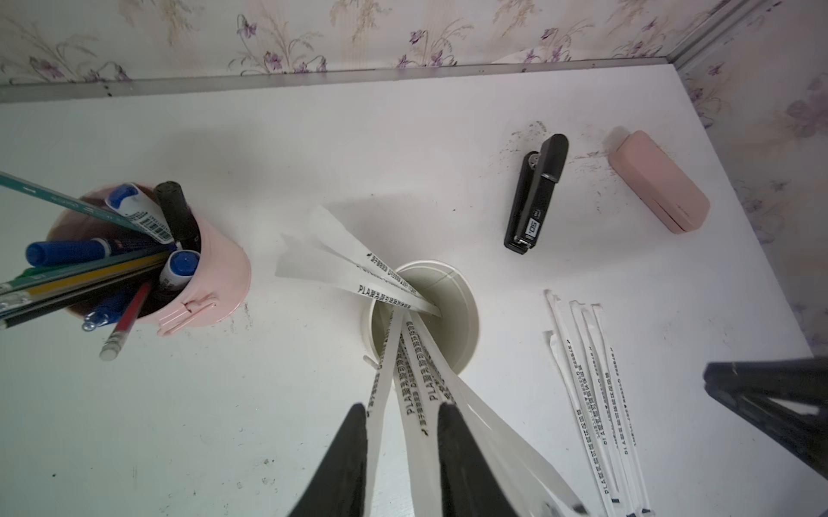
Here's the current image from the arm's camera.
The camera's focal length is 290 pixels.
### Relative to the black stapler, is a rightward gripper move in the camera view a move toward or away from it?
toward

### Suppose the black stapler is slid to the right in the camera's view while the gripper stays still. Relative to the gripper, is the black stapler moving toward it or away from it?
away from it

